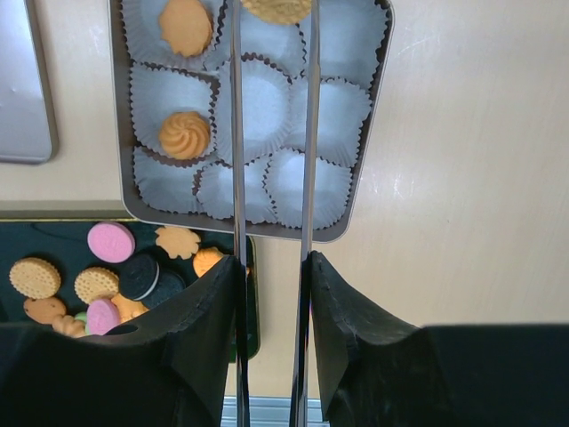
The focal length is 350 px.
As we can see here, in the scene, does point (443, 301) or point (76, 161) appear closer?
point (76, 161)

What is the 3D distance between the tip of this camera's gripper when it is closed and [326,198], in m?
0.166

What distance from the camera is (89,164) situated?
32.0cm

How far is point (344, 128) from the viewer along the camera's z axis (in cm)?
27.7

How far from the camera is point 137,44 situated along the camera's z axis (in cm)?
25.1

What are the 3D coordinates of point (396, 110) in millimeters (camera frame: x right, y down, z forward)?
(94, -90, 298)

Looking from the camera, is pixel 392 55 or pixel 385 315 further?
pixel 392 55

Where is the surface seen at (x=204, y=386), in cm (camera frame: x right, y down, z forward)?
(-1.7, 3.6, 7.4)

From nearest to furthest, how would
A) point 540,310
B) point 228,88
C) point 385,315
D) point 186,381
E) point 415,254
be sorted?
1. point 186,381
2. point 385,315
3. point 228,88
4. point 415,254
5. point 540,310

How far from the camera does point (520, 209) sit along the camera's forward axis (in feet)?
1.105

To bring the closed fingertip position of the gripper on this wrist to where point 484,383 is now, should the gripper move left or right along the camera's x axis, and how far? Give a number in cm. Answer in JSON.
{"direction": "right", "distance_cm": 2.3}

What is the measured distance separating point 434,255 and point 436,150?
11.1 centimetres

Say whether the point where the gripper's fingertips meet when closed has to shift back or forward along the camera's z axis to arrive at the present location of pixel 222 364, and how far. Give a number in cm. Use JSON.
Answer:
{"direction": "back", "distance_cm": 5.5}

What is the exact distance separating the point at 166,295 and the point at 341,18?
0.967ft

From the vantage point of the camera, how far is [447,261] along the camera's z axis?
1.190 ft

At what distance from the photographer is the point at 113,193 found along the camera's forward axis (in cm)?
33.2

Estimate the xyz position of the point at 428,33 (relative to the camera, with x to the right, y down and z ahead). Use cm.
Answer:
(11.1, -14.3, 27.2)

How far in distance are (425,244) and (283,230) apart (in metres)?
0.153

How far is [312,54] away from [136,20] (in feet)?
0.416

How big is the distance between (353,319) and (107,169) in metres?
0.310

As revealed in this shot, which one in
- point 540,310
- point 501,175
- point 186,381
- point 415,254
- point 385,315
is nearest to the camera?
point 186,381

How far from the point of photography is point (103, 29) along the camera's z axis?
0.896 feet

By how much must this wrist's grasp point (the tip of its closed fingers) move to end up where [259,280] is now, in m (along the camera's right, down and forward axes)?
(-0.024, 0.049, 0.226)

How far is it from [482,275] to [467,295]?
2.9 cm

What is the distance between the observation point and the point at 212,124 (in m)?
0.282

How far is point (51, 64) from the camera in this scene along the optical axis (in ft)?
0.929

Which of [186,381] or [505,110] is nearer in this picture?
[186,381]
